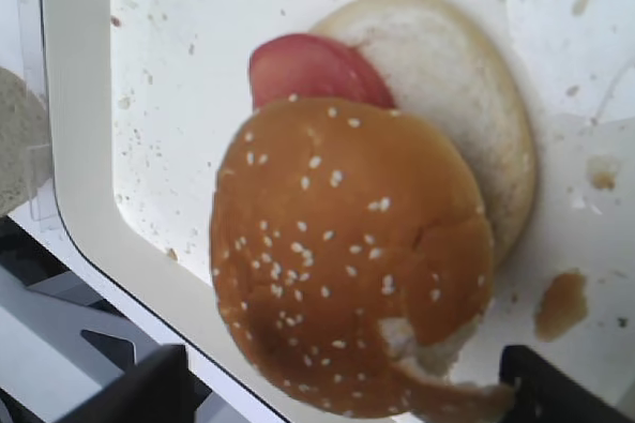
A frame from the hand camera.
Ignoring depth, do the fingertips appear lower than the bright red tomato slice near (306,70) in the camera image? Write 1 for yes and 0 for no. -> 1.
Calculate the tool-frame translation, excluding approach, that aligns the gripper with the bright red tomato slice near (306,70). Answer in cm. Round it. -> The gripper should go 1 centimetre to the left and 7 centimetres up.
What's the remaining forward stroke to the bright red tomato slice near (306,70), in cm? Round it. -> 5 centimetres more.
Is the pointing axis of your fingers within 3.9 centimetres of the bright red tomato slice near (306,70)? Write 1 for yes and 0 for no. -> 0
